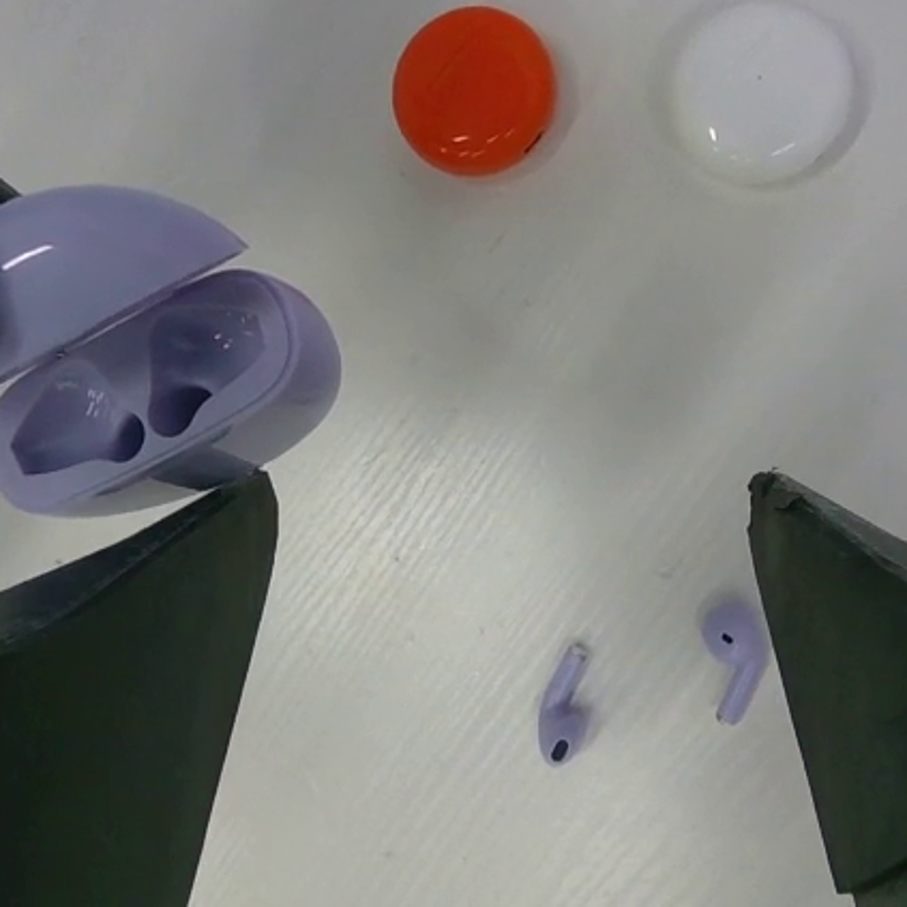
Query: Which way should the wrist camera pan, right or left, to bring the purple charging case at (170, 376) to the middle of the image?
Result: left
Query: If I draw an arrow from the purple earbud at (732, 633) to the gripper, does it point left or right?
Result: left
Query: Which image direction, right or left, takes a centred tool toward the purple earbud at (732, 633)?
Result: right
